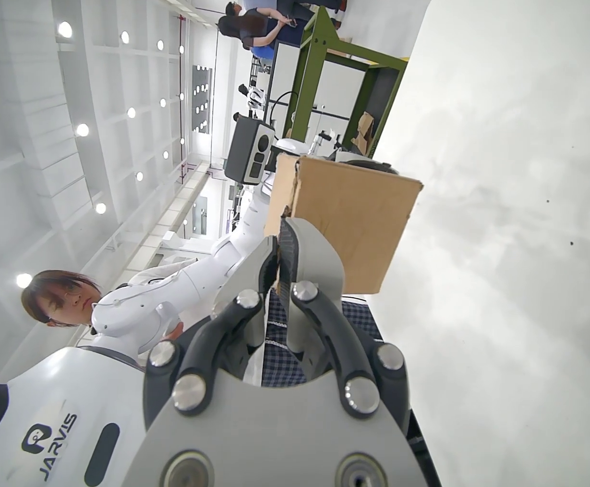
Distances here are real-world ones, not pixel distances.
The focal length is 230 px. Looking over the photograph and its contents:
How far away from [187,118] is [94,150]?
2794 mm

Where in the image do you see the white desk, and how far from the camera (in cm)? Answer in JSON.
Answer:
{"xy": [490, 230], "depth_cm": 27.2}

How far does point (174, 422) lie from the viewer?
5.2 centimetres

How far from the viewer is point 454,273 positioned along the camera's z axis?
0.32 m

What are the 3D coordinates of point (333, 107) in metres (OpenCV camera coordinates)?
(0.185, -0.668, 1.098)

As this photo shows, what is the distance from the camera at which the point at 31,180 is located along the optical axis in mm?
2871

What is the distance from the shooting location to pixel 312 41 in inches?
23.21

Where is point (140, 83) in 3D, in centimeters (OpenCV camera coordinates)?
(-311.1, -322.3, 418.3)

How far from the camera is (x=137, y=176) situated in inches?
185.77

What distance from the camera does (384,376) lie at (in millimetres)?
66

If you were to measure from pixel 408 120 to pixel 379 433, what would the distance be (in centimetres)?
50.9

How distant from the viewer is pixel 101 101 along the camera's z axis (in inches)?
135.15

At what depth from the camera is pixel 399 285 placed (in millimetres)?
424

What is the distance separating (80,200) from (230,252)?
4678 mm

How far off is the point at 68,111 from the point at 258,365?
488.0 centimetres

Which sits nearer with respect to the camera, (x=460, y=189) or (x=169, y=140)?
(x=460, y=189)

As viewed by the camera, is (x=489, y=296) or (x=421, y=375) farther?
(x=421, y=375)

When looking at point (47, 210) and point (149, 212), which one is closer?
point (47, 210)
